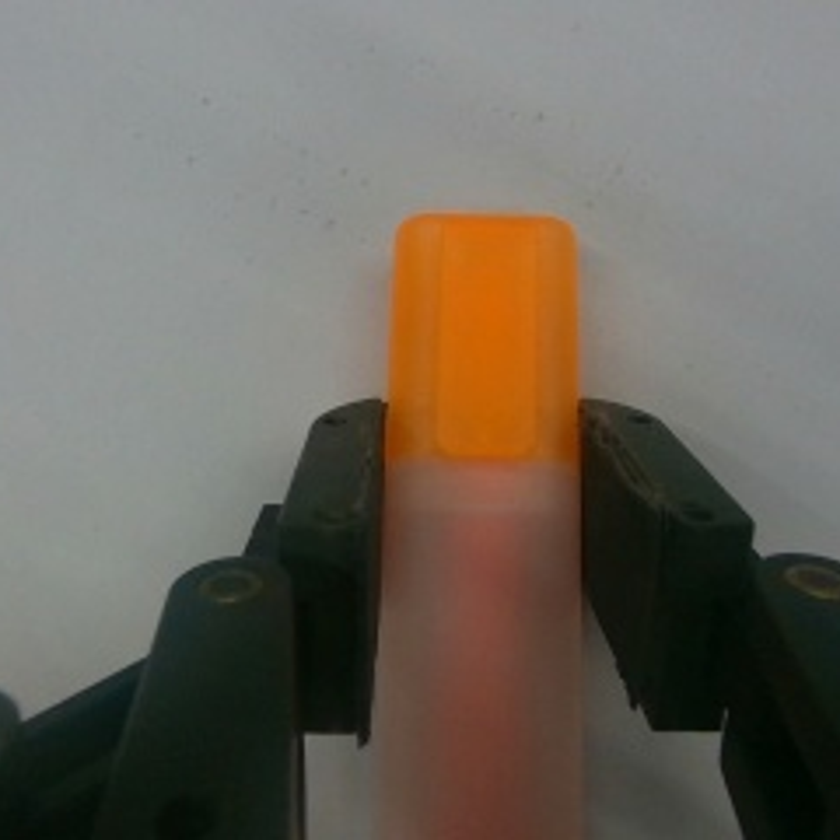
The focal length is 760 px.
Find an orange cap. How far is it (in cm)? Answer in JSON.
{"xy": [481, 323], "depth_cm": 9.2}
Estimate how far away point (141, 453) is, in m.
0.12
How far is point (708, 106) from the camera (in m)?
0.12
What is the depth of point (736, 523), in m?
0.07
